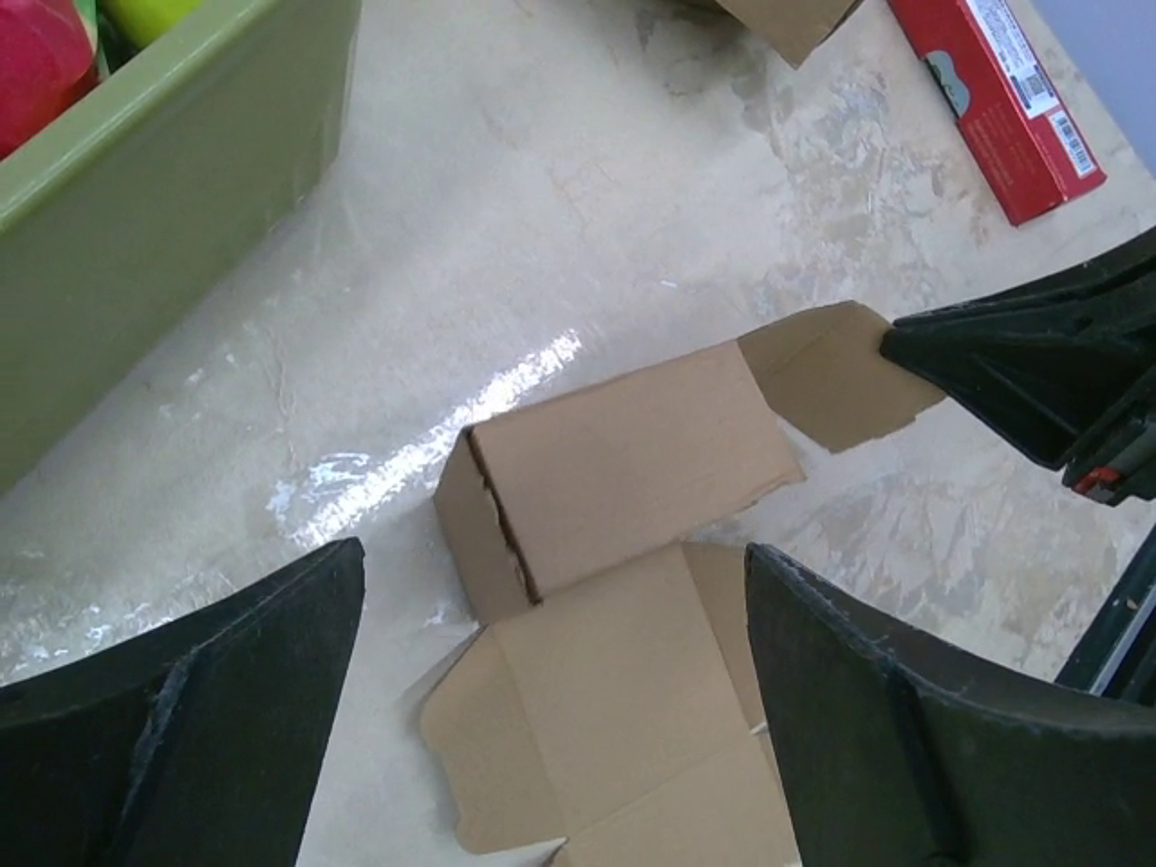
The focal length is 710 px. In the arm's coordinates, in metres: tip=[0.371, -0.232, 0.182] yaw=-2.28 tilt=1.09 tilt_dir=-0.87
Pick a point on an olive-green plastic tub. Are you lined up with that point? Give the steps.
Olive-green plastic tub: pixel (167, 172)
Spot straight below the gripper: (446, 579)
Gap right in the picture ≈ -0.093 m
Gap up in the picture ≈ 0.097 m
Picture right, in the arm's axes = (cos(yaw), sin(yaw)) = (cos(-2.28), sin(-2.28)) = (-0.651, -0.759)
Picture up, in the arm's axes = (-sin(yaw), cos(yaw)) = (0.759, -0.651)
Move = gap right × picture right + gap up × picture up = -0.093 × (-0.651, -0.759) + 0.097 × (0.759, -0.651) = (0.134, 0.007) m
Goal = tip + move = (0.371, -0.232) + (0.134, 0.007) = (0.505, -0.225) m
Distance to move = √(0.134² + 0.007²) = 0.134 m
Lined up (within 0.02 m)? 0.134 ≥ 0.02, so no
